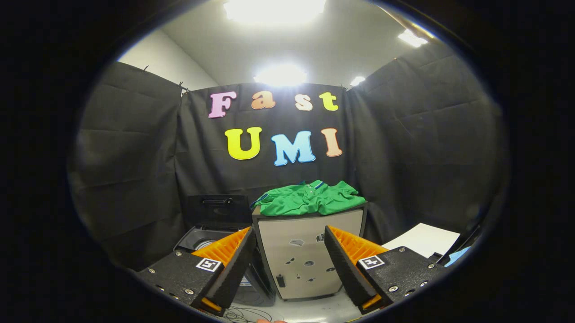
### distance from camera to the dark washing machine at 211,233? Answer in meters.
Roughly 0.647 meters.

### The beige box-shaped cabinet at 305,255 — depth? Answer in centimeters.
About 47.0 centimeters.

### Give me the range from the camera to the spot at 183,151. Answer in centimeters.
Roughly 101.8 centimeters.

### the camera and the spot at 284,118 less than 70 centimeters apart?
Nope.

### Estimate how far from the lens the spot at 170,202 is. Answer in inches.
The depth is 32.6 inches.

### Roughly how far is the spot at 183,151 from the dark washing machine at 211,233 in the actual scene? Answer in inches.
That's roughly 33.2 inches.

